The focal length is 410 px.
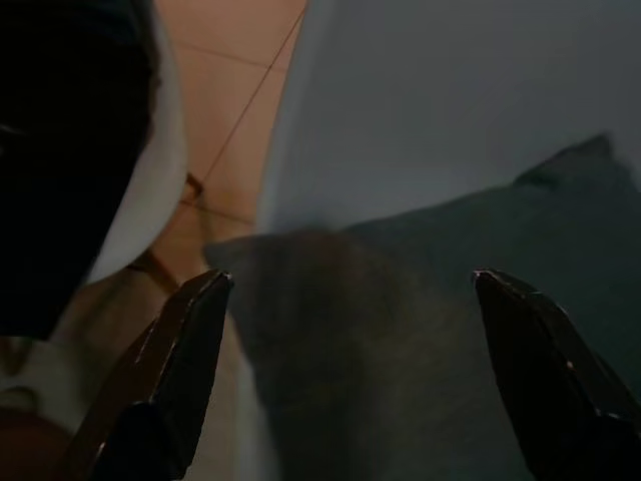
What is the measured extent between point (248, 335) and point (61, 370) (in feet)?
2.35

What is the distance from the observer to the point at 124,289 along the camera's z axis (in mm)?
863

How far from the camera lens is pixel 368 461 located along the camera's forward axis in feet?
0.83

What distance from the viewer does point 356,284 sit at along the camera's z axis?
31.2cm

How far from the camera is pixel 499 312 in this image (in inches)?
3.85

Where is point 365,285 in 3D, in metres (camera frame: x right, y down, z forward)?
(0.031, 0.035, 0.312)

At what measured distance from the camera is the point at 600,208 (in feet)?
1.14

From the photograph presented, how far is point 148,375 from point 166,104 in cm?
44.5

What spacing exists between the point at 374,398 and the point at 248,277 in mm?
129

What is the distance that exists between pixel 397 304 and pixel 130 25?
37.2cm

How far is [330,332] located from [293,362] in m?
0.03

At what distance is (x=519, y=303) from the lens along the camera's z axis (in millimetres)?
88

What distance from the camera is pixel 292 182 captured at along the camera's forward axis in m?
0.36

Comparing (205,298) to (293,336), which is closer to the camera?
(205,298)

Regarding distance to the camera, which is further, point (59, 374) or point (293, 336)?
point (59, 374)

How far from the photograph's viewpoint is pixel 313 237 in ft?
1.09

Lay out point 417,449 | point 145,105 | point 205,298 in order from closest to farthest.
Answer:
point 205,298
point 417,449
point 145,105

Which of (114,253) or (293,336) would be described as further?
(114,253)

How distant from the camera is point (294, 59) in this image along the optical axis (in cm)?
31.7

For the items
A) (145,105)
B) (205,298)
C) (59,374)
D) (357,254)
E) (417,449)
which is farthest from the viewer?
(59,374)

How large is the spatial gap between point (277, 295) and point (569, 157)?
0.963 feet

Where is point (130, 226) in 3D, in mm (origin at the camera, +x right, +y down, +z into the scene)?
(-194, -11, 409)

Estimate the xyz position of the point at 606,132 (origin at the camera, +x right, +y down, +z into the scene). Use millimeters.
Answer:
(251, -94, 364)
